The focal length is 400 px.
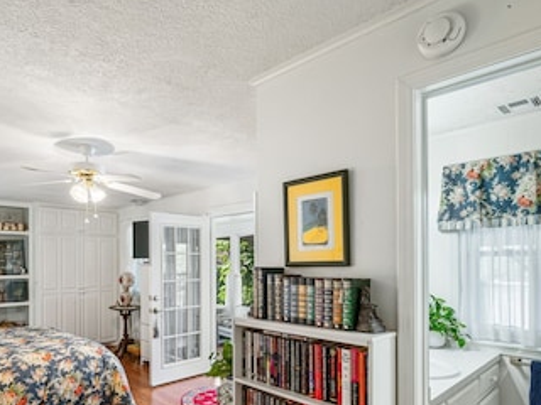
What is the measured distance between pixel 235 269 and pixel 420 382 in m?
5.24

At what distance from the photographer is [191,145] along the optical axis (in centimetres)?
319

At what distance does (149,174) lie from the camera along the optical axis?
13.5 ft

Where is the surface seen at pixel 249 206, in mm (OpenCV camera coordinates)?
(-275, 77, 4454)

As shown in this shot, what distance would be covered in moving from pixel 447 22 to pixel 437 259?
2.01 metres

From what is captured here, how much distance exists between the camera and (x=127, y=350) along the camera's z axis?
5.37 metres

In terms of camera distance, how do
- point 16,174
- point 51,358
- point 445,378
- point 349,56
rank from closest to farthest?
point 349,56 → point 445,378 → point 51,358 → point 16,174

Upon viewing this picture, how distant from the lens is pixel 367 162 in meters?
1.69

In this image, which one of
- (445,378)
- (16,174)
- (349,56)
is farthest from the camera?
(16,174)

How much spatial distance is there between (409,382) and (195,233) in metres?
3.65

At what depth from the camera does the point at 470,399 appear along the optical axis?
7.45 ft

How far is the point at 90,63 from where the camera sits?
1831mm

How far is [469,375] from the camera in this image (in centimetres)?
225

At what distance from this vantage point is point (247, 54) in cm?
191

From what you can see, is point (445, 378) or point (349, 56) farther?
point (445, 378)

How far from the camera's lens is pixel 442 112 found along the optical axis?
2.78 m

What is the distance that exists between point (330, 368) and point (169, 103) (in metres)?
1.69

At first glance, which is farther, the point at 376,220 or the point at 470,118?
the point at 470,118

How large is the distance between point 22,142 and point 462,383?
3197 millimetres

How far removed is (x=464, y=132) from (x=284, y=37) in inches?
71.8

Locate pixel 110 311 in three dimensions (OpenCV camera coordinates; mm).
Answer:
(-2525, 1712, 5796)

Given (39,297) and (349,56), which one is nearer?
(349,56)

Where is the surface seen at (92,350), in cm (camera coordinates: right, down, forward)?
(-148, 122, 299)
